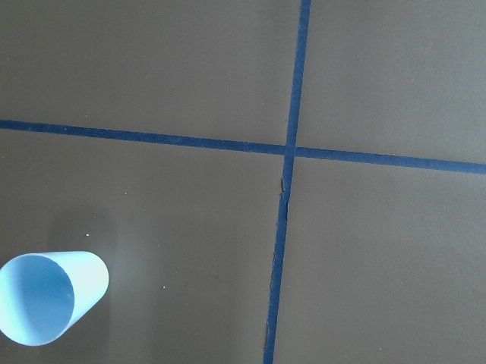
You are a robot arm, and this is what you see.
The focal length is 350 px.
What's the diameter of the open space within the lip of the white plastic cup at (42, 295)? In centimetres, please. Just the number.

7.1

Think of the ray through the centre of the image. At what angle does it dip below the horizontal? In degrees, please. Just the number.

85

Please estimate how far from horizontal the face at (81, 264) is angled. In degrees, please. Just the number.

83

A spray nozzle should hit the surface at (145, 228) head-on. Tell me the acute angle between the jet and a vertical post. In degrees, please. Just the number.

0

